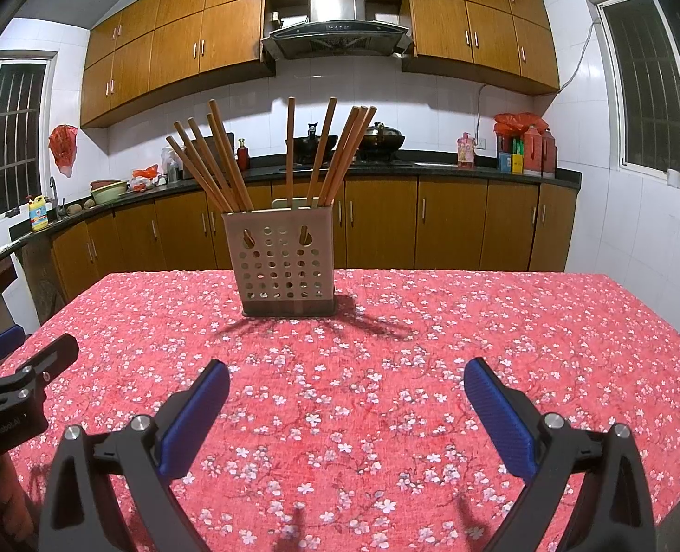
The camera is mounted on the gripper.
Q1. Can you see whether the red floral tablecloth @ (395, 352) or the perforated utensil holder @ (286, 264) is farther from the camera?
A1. the perforated utensil holder

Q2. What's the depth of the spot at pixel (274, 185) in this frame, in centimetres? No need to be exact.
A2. 139 centimetres

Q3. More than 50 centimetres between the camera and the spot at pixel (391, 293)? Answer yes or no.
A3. no

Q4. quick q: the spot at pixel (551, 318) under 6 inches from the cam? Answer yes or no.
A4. no

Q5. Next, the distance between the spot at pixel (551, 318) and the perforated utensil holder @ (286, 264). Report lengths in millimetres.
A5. 381 millimetres

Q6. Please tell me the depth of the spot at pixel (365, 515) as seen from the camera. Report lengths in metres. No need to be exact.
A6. 0.14 metres

